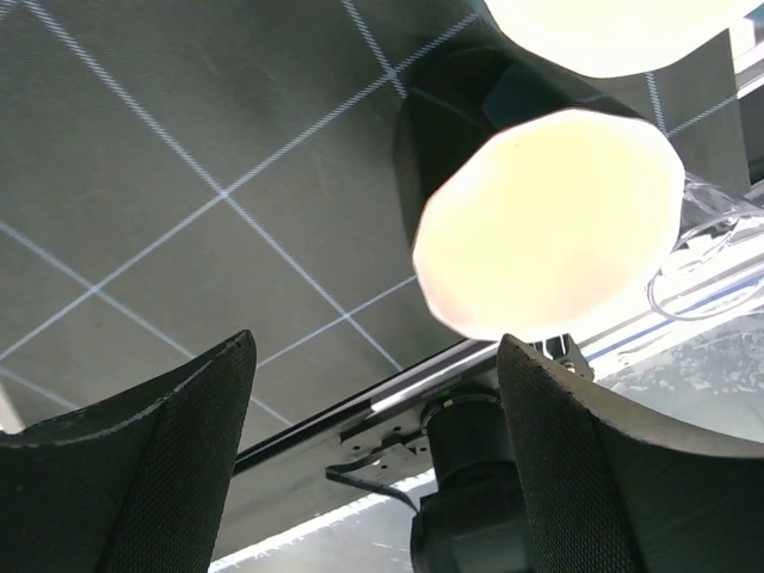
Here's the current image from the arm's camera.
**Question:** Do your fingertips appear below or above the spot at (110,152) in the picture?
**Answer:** Below

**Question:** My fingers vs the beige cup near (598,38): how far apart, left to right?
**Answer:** Right: 5.2 centimeters

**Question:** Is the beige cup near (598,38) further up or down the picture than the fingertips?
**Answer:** Up

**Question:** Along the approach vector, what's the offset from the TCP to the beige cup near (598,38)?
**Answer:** 3.0 centimeters

